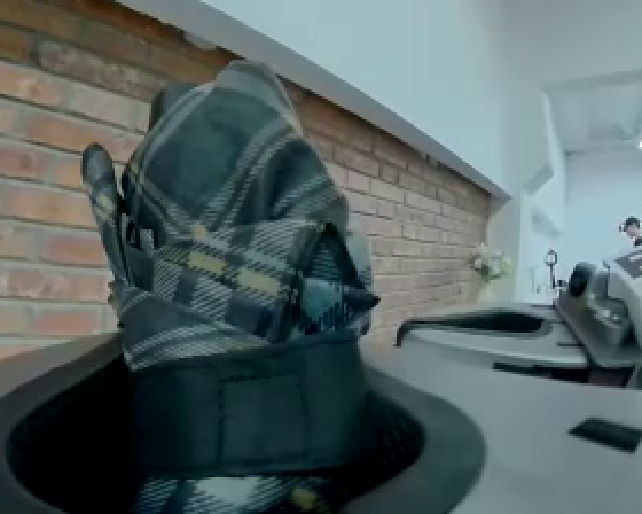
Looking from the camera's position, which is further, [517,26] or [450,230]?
[517,26]

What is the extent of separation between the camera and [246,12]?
0.495m

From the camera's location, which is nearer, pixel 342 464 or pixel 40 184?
pixel 342 464

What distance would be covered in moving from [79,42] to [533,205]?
2905 millimetres

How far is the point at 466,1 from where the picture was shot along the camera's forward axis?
58.12 inches

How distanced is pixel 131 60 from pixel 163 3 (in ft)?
0.401

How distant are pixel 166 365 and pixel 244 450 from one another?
2.8cm

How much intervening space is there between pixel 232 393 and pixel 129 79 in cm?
60.3

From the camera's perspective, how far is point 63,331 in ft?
1.570

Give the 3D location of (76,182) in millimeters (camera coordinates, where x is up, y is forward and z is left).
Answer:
(106, 451, 384)

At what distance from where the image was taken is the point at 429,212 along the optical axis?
5.091 feet

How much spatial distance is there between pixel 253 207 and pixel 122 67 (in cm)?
57.9

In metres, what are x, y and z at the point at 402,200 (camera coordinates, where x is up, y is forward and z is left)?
(0.202, 1.334, -0.308)

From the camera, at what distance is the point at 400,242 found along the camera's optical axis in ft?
4.434

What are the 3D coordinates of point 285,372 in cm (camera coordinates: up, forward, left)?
(-2.8, 8.6, 0.8)

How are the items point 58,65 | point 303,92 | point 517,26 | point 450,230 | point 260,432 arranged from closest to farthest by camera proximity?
point 260,432 → point 58,65 → point 303,92 → point 450,230 → point 517,26

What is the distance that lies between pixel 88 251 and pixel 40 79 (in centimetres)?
29.9

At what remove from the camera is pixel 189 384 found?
0.083m

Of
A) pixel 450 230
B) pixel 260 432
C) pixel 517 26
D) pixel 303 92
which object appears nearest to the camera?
pixel 260 432

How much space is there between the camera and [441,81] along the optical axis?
117.8 centimetres

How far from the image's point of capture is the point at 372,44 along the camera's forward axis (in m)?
0.809

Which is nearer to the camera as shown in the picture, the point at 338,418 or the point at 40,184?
the point at 338,418

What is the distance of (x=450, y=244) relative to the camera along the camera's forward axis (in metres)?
1.802
